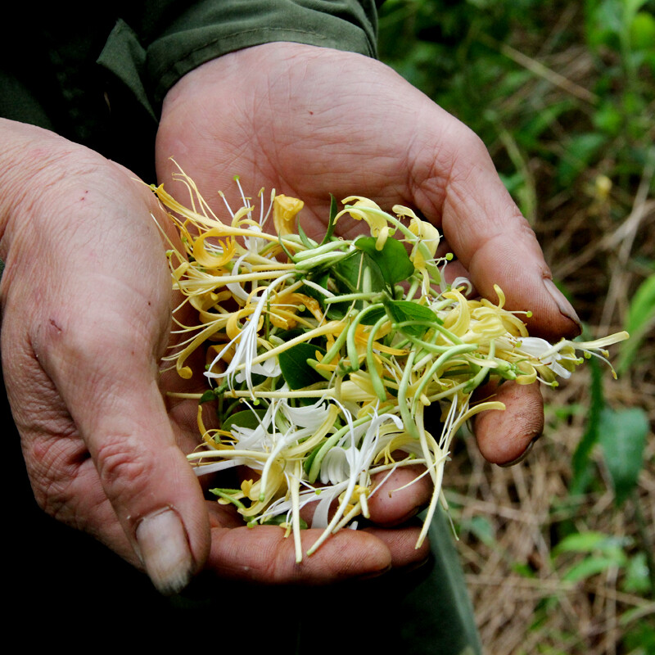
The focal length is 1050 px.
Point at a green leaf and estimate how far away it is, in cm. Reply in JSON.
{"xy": [589, 434], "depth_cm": 35.8}
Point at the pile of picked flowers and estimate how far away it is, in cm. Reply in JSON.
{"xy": [336, 353], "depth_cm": 28.0}
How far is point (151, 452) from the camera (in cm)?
24.2
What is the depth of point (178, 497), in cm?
24.3
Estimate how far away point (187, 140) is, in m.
0.335
